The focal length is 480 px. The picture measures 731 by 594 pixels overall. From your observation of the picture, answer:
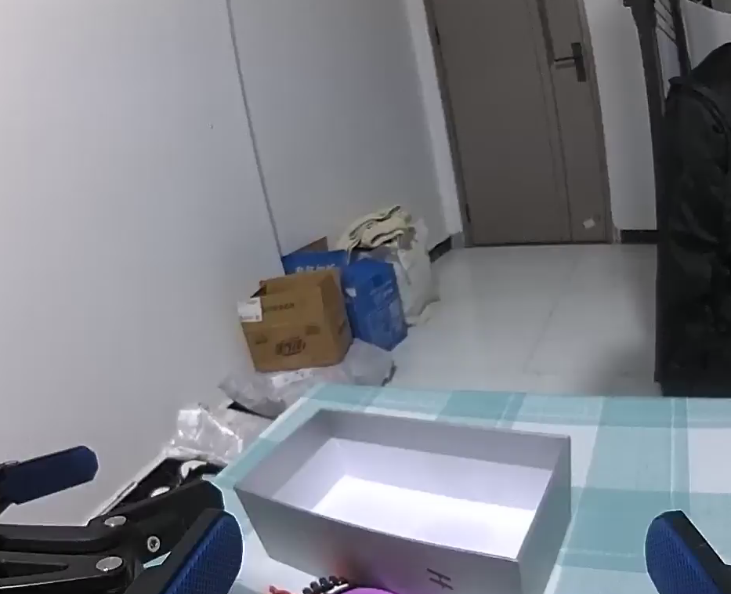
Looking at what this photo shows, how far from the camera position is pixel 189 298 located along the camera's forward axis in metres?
1.26

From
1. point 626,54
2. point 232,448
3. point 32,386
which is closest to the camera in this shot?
point 32,386

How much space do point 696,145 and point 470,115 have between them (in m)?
2.30

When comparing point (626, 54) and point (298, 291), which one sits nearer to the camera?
point (298, 291)

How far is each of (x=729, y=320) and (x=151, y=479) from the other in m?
1.22

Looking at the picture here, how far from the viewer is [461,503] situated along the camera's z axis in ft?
0.97

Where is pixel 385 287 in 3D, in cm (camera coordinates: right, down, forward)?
(6.6, -3.2, 157.7)

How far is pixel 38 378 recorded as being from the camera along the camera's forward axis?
2.901 ft

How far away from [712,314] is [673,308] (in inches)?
2.26

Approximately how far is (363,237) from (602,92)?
1505 mm

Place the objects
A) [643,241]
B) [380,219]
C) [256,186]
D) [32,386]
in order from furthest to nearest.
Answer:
[643,241]
[380,219]
[256,186]
[32,386]

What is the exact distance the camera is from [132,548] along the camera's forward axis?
114 millimetres

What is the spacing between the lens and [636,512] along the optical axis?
24.1 centimetres

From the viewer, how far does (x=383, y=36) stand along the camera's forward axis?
7.030 ft

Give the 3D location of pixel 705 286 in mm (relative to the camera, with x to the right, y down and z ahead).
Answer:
(352, -24, 417)

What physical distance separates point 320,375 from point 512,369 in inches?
21.19

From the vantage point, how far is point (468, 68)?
94.67 inches

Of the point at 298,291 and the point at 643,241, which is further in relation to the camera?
the point at 643,241

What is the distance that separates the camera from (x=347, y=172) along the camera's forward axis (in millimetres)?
1921

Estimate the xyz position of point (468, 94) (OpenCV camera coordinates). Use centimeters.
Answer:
(52.2, -113.2, 246.2)

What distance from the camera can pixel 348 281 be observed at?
1.47 metres

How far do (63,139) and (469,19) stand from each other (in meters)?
2.15

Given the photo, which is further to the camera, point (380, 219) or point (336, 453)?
point (380, 219)
